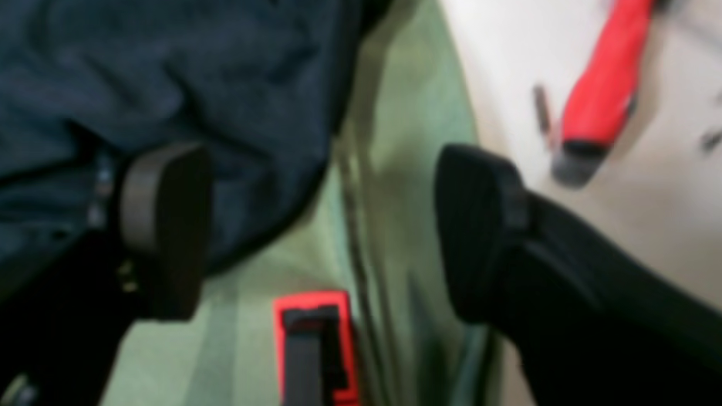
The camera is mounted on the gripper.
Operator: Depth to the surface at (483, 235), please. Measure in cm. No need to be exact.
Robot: 8 centimeters
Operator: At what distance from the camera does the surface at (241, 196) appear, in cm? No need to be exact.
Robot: 16 centimeters
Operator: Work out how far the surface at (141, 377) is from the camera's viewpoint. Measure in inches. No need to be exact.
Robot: 6 inches
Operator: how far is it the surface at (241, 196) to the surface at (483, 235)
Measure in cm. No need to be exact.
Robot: 10 centimeters
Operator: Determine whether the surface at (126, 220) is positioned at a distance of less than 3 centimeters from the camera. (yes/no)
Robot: no
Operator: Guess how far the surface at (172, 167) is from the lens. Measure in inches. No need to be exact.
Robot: 3 inches
